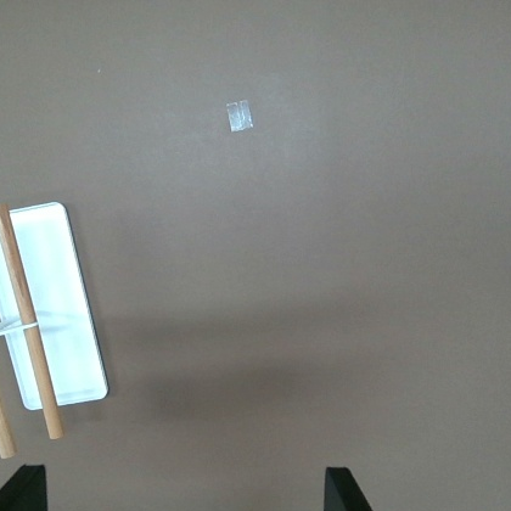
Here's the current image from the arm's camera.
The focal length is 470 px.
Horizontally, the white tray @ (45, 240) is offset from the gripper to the left.
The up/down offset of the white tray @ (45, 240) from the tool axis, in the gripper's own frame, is 94 mm up.
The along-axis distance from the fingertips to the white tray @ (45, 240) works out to 387 mm.
